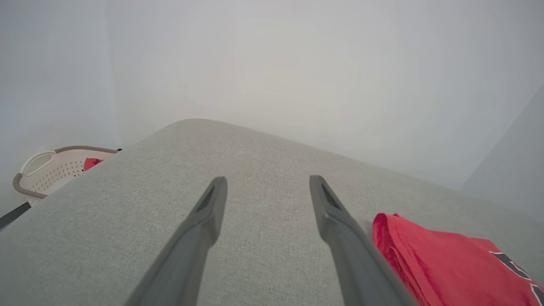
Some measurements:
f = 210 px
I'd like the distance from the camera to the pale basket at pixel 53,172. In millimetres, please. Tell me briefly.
Somewhere near 549 millimetres.
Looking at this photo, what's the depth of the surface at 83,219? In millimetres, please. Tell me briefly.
Its depth is about 243 millimetres.
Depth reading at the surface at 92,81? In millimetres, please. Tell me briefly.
Somewhere near 691 millimetres.
